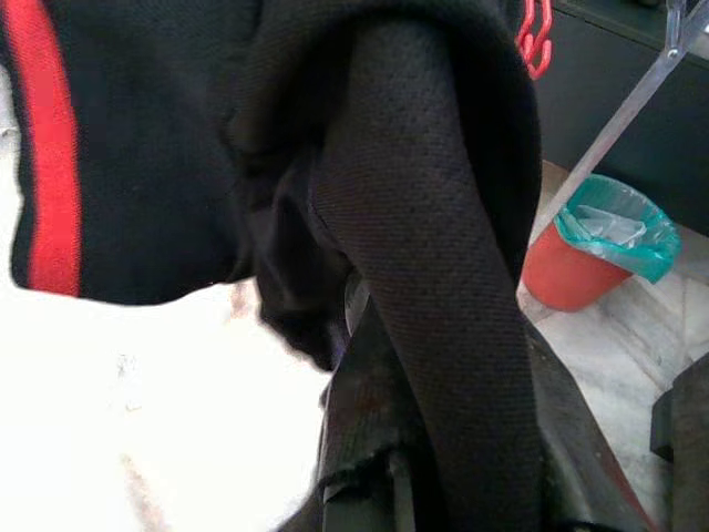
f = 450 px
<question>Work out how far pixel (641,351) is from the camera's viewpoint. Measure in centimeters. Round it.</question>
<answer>106 cm</answer>
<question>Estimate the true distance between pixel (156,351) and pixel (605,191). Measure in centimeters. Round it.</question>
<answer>104 cm</answer>
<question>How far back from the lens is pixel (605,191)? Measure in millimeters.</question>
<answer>1041 mm</answer>
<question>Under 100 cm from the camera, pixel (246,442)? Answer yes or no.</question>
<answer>Yes</answer>
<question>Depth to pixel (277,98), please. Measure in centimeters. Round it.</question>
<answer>7 cm</answer>
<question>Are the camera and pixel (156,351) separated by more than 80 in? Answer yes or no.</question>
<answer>No</answer>
